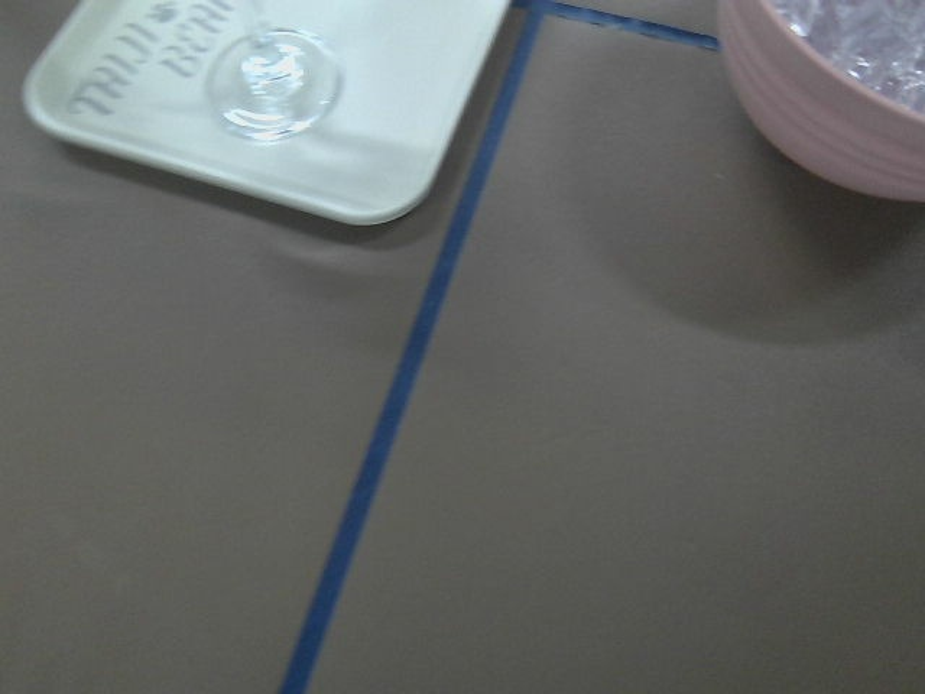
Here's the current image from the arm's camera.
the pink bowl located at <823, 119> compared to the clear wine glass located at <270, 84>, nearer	The pink bowl.
